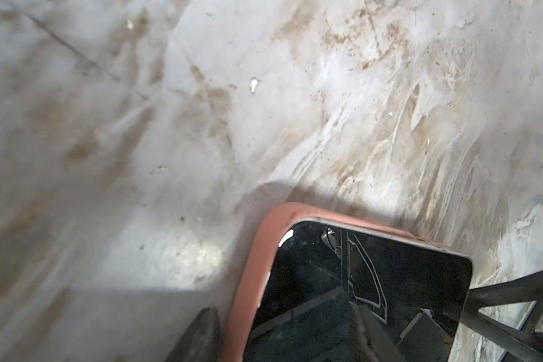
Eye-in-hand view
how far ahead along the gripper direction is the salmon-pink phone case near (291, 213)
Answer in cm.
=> 2.1 cm
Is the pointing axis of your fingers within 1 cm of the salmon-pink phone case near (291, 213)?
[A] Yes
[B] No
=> [B]
